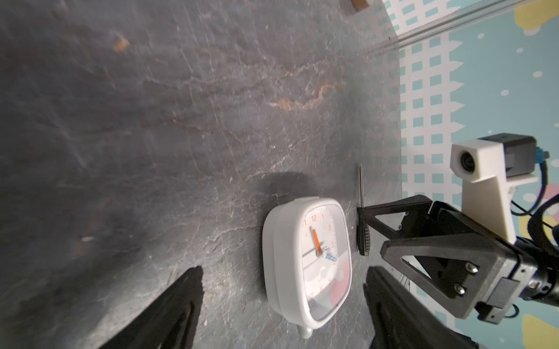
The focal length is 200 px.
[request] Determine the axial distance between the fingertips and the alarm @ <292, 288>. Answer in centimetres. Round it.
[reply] 3 centimetres
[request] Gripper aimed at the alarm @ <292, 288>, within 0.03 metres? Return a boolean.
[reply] false
